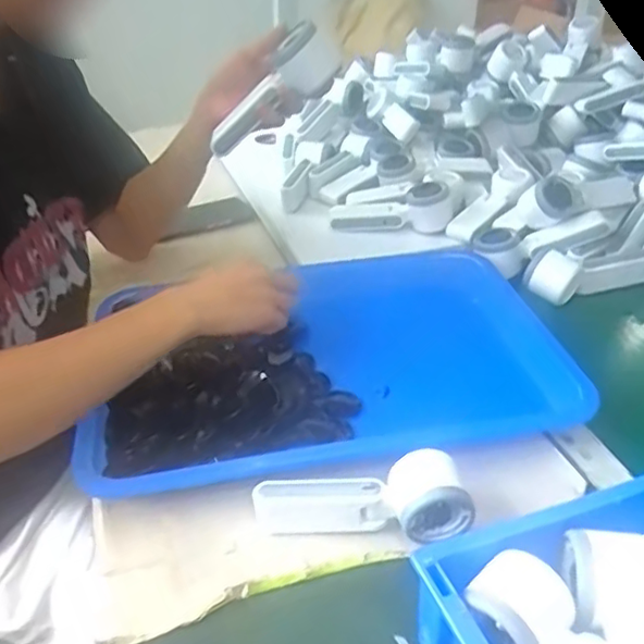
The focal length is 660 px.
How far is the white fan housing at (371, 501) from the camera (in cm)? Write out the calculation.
Opposite edges: (260, 528), (462, 487)
Actual size ≈ 16.6 cm
Size in pixels = sqrt((462 - 260)^2 + (528 - 487)^2) = 206 px
Depth = focal length * actual size / size in pixels = 660 * 16.6 / 206 = 53.2 cm
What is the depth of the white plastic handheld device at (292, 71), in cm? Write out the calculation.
Opposite edges: (315, 24), (215, 156)
Actual size ≈ 16.5 cm
Size in pixels = sqrt((315 - 215)^2 + (156 - 24)^2) = 166 px
Depth = focal length * actual size / size in pixels = 660 * 16.5 / 166 = 65.6 cm
